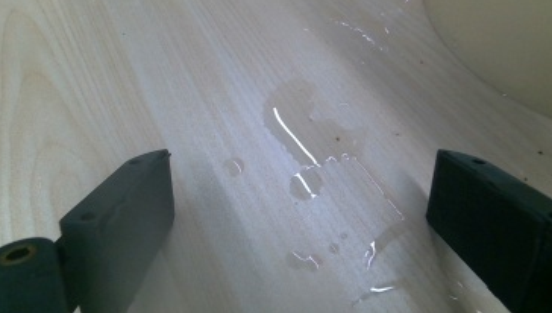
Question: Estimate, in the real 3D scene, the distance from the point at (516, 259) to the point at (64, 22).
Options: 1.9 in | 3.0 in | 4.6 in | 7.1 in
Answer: 7.1 in

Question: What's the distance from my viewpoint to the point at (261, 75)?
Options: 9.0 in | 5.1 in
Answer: 5.1 in

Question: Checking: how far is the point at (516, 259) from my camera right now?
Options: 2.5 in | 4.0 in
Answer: 2.5 in

